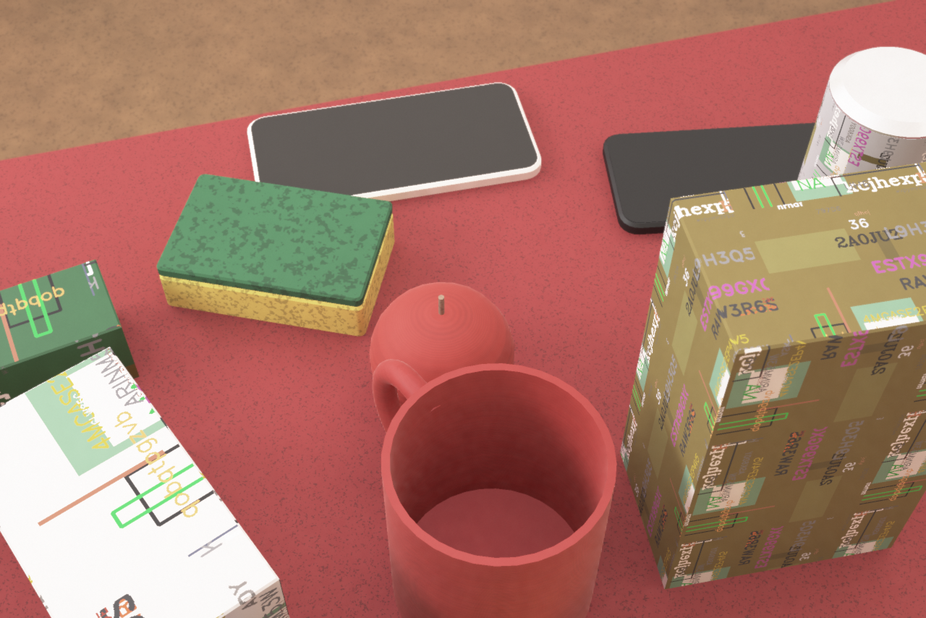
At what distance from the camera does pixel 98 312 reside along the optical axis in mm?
521

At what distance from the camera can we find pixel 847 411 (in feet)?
1.30

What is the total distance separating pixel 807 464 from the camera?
420mm

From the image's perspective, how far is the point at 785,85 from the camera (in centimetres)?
67.3

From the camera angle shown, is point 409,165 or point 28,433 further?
point 409,165

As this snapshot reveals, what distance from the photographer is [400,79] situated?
6.918ft

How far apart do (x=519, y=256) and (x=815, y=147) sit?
0.520 feet

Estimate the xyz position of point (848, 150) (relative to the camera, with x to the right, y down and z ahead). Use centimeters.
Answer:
(15.3, -6.3, 47.5)

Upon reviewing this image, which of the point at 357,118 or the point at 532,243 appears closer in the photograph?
the point at 532,243

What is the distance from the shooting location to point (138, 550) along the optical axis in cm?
40.5

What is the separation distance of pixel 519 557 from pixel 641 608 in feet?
0.35

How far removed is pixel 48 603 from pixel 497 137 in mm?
342

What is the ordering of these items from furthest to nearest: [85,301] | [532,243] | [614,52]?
1. [614,52]
2. [532,243]
3. [85,301]

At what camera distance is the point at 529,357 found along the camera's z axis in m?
0.55

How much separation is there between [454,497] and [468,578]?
0.10 m

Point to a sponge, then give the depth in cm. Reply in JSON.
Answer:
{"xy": [278, 254], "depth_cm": 55.4}

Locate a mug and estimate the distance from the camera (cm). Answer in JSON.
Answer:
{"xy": [492, 491], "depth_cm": 50.5}

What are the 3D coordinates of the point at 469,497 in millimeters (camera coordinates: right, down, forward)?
(3, 79, 503)

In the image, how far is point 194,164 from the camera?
63.2 centimetres
